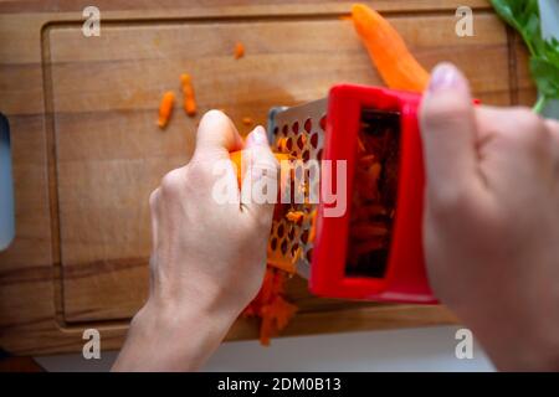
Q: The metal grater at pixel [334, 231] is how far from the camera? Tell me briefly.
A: Estimated at 0.43 m.
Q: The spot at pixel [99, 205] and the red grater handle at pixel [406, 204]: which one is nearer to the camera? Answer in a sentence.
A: That would be the red grater handle at pixel [406, 204].
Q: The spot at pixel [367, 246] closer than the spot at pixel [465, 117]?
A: Nope.
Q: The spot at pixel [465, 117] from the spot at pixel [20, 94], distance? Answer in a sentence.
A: That's roughly 0.33 m.
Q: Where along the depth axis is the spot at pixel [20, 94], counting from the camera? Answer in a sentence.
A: The depth is 0.59 m.
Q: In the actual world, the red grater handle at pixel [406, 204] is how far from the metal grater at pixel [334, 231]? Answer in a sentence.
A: The distance is about 0.04 m.
